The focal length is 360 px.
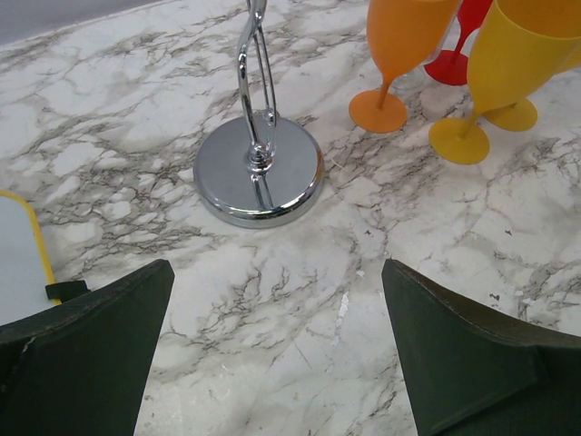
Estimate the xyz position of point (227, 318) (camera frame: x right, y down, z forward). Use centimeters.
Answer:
(-6.1, 8.9, 33.1)

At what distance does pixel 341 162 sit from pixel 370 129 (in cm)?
6.5

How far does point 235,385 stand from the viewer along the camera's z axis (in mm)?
304

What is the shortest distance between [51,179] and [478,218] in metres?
0.481

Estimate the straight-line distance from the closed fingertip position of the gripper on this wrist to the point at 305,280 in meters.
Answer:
0.205

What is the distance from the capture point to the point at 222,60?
1.647 feet

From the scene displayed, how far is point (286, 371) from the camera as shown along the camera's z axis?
12.22 inches

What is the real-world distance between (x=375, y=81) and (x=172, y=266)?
0.361m

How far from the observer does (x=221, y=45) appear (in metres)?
0.518

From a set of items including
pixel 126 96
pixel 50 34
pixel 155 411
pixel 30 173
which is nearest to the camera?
pixel 155 411

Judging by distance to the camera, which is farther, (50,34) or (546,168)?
(50,34)

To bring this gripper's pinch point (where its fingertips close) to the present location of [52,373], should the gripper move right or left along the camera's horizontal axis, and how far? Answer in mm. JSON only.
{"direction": "left", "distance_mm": 45}

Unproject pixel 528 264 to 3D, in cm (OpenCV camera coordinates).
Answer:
(24.3, 4.4, 36.4)

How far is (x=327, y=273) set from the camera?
0.354 meters

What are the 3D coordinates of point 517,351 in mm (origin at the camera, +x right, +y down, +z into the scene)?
(39, 22, 61)

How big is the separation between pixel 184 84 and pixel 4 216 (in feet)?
0.872

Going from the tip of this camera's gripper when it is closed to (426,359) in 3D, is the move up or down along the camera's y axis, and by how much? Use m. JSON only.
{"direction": "down", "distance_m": 0.021}

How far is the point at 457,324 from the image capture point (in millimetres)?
84

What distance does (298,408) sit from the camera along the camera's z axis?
29.7 cm

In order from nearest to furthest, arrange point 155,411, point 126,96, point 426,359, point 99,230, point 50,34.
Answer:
point 426,359 < point 155,411 < point 99,230 < point 126,96 < point 50,34

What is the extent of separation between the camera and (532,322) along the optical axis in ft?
1.102

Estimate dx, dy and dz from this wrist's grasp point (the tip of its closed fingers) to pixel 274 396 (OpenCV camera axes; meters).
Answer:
(-0.009, 0.129, 0.151)

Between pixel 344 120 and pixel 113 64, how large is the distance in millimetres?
333

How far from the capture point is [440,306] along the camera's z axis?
0.308 ft

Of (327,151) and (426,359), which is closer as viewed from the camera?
(426,359)

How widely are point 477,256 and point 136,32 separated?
559 mm

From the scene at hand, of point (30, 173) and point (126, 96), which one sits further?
point (126, 96)
